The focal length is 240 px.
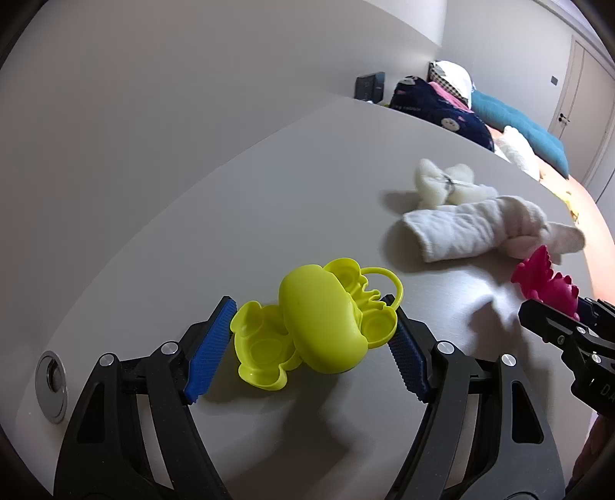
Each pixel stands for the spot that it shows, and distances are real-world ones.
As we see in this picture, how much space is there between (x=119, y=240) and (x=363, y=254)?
0.198m

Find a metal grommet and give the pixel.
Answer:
(50, 380)

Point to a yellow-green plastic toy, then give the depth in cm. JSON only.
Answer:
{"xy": [318, 319], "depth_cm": 8.6}

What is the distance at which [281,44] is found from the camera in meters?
0.193

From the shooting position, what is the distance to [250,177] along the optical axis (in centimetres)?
21.5

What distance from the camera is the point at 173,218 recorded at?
180 mm

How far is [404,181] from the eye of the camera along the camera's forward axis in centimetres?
21.9

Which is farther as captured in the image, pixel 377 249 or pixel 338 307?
pixel 377 249

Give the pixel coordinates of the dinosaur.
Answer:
(546, 280)

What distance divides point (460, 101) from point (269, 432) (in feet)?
6.339

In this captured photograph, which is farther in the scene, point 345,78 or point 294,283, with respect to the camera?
point 345,78

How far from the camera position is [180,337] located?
120 millimetres

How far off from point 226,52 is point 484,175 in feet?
1.097

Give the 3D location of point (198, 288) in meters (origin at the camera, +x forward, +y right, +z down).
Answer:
(0.142, -0.073, 0.028)

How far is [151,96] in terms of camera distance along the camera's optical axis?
0.396 ft

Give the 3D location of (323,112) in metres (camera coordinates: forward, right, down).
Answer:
(0.329, 0.022, -0.209)

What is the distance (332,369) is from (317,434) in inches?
2.01

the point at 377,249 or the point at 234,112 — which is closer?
the point at 377,249

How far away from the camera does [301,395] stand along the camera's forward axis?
10.5cm

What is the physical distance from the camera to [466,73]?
1.196 meters
